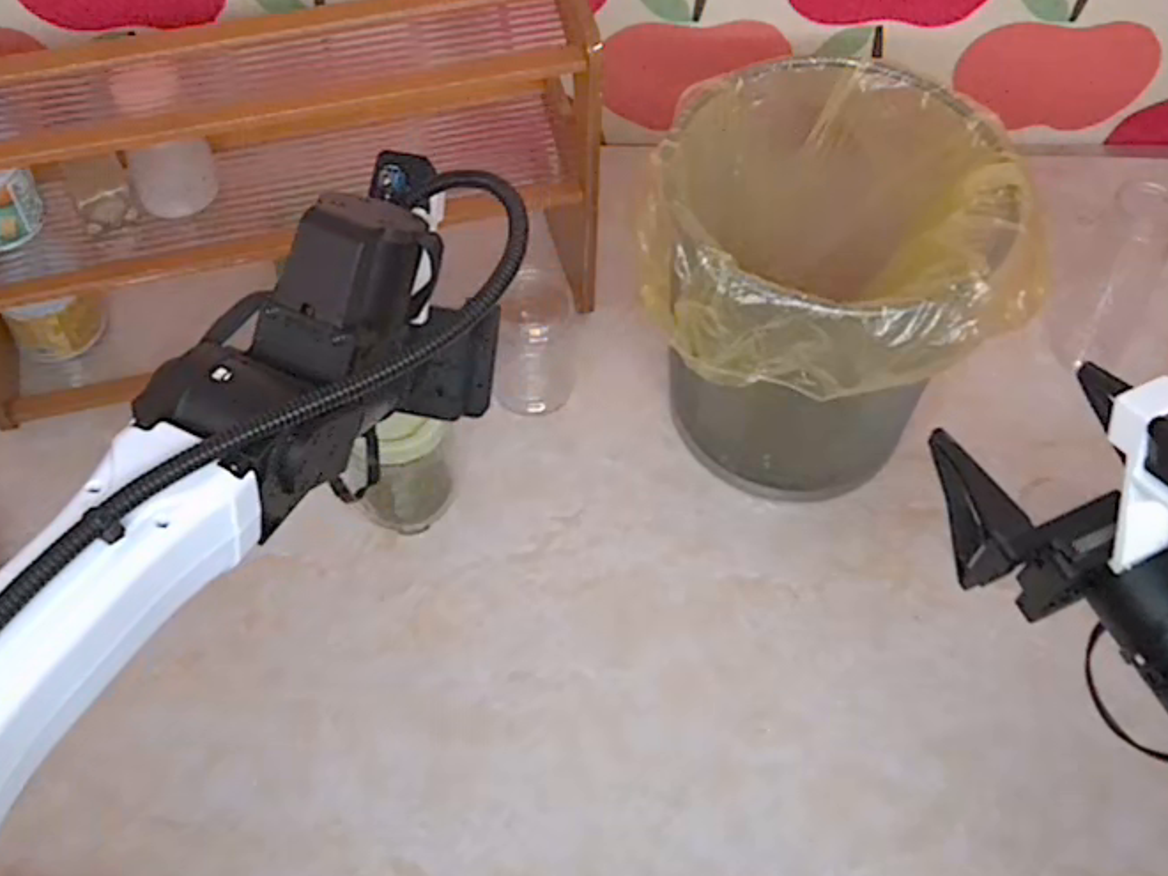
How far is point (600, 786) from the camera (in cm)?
86.4
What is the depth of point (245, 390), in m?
0.57
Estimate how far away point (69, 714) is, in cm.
48.5
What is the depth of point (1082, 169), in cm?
122.4
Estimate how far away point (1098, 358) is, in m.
1.08
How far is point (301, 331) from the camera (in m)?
0.61
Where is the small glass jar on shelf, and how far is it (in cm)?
(114, 222), 96.4 cm
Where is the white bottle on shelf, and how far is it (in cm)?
(174, 177), 97.1 cm
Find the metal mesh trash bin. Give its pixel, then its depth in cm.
(749, 434), 97.3 cm
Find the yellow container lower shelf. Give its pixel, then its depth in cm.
(64, 326), 103.4 cm
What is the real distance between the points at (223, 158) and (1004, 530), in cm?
63.9
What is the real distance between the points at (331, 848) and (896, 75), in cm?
64.1
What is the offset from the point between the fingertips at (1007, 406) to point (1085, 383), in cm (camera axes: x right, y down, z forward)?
4.5, -1.2, 0.8
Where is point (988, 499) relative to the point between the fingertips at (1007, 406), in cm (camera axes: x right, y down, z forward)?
-3.2, 3.9, -6.5
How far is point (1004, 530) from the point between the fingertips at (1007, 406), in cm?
10.0
